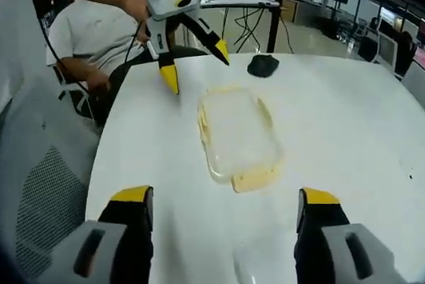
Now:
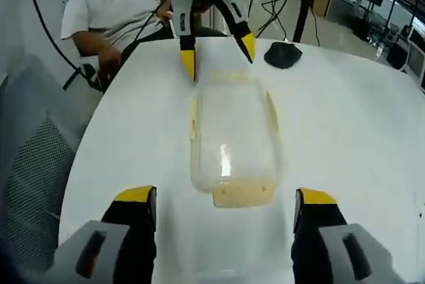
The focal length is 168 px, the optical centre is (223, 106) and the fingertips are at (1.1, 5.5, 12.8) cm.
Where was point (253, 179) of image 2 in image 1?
[260, 166]
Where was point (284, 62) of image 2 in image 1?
[265, 71]
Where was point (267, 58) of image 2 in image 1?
[249, 69]
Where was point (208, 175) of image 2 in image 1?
[224, 168]
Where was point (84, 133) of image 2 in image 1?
[96, 153]
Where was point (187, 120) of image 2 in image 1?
[194, 127]
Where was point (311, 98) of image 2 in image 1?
[294, 98]
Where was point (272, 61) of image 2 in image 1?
[255, 71]
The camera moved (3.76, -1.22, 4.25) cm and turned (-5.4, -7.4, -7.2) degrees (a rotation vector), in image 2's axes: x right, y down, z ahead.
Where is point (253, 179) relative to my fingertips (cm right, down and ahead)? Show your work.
Match in image 1: (260, 166)
Lens distortion: small
Without the rotation = (260, 166) rotated by (5.4, 7.4, 7.2) degrees = (275, 156)
Parallax in y = 156 − 179 = -23 px
Pixels from centre = 156 − 106 = 50 px
Depth = (focal length × move down − pixels from centre × move ahead) ÷ parallax = (168 × (-1.22) − 50 × 4.25) ÷ (-23) = (-204.96 − 212.5) ÷ (-23) = -417.46 ÷ (-23) = 18.2 cm
Right of the camera ≈ 3.5 cm
Down from the camera ≈ 8.4 cm
From the fingertips = (right, down, depth) − fingertips = (3.5, 8.4, 18.2) − (1.1, 5.5, 12.8) = (2.4, 2.9, 5.4) cm
Would the fingertips close on that exact spot? no
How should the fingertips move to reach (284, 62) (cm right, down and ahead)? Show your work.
Match in image 1: (265, 71)
Lens distortion: too large to triangulate
Estimated depth ≈ 31.1 cm
Right of the camera ≈ 12.2 cm
Down from the camera ≈ -8.9 cm
From the fingertips = (right, down, depth) − fingertips = (12.2, -8.9, 31.1) − (1.1, 5.5, 12.8) = (11.1, -14.4, 18.3) cm
Would the fingertips close on that exact spot? no
